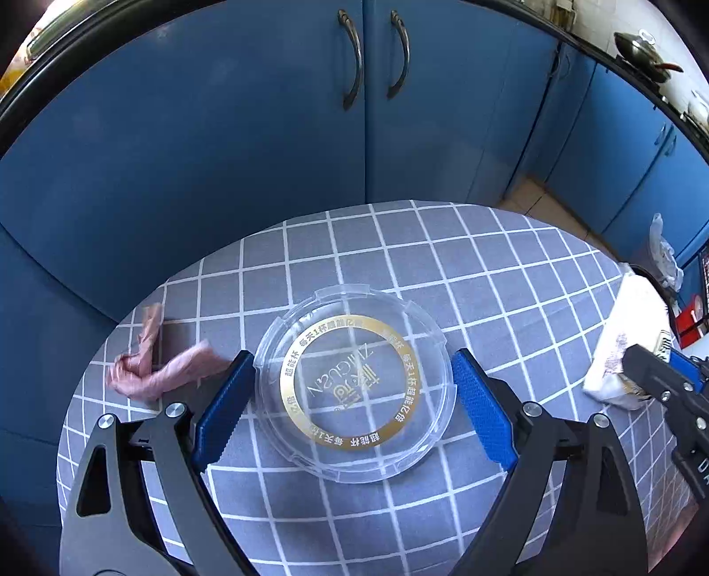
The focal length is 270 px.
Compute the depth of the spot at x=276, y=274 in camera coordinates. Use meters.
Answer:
0.138
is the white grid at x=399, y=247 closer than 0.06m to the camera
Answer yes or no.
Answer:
no
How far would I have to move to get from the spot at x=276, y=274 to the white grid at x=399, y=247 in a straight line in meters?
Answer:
0.066
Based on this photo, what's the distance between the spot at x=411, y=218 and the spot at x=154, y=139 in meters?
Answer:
0.188
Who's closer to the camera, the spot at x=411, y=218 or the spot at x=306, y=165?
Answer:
spot at x=411, y=218
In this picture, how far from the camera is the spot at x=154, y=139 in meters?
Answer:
0.136
